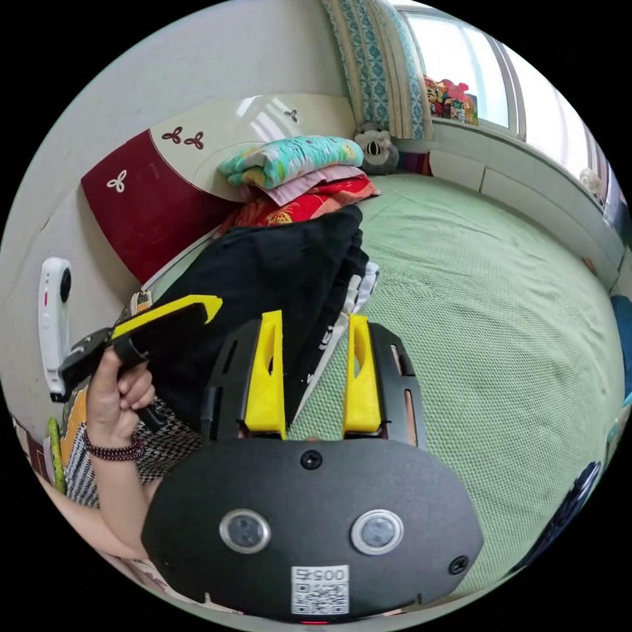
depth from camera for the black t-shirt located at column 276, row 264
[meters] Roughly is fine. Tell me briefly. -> 0.28 m, roughly.
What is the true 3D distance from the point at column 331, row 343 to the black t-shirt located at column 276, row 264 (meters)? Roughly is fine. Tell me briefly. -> Estimated: 0.15 m.
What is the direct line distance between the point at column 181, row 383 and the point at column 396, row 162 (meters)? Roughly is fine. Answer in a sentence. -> I get 1.62 m.
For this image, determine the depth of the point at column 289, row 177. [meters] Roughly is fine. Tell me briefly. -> Depth: 0.54 m.
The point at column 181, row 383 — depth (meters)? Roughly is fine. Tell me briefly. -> Approximately 0.22 m.
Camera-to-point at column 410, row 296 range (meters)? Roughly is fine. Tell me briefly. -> 0.40 m, roughly.
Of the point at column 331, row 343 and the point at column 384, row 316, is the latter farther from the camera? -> Yep
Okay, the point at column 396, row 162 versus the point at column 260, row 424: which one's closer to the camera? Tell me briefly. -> Closer: the point at column 260, row 424
